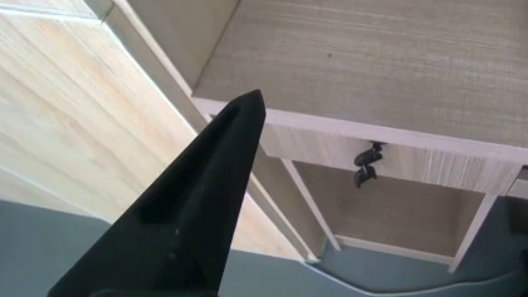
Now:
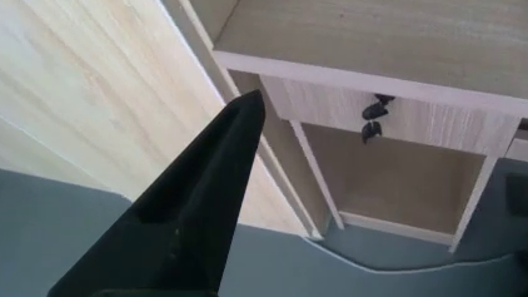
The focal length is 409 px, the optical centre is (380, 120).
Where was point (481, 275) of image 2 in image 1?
[482, 296]
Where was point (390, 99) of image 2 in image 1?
[385, 144]
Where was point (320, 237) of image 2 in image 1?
[316, 259]
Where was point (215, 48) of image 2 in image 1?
[194, 94]
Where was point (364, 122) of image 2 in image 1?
[357, 167]
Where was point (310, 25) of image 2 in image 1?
[296, 66]
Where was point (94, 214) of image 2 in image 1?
[83, 240]
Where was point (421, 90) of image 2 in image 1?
[415, 138]
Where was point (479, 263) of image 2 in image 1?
[480, 284]
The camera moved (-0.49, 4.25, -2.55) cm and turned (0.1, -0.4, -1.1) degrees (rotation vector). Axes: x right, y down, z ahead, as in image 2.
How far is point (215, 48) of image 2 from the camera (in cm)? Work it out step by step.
Same point in image 1: (194, 94)
Lens distortion: small
Without the rotation = (194, 94) rotated by (-0.1, 0.4, 1.1) degrees = (198, 91)
Parallax in y = 91 - 48 = 43 px
Pixels from centre = 91 - 120 = -29 px
Depth = (focal length * move down - pixels from centre * move ahead) / parallax = (409 * 4.25 - (-29) * (-2.55)) / 43 = (1738.25 - 73.95) / 43 = 1664.3 / 43 = 38.7 cm
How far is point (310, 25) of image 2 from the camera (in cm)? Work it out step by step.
Same point in image 1: (296, 66)
Lens distortion: small
Without the rotation = (296, 66) rotated by (-0.1, 0.4, 1.1) degrees = (300, 65)
Parallax in y = 65 - 25 = 40 px
Pixels from centre = 65 - 120 = -55 px
Depth = (focal length * move down - pixels from centre * move ahead) / parallax = (409 * 4.25 - (-55) * (-2.55)) / 40 = (1738.25 - 140.25) / 40 = 1598 / 40 = 40.0 cm
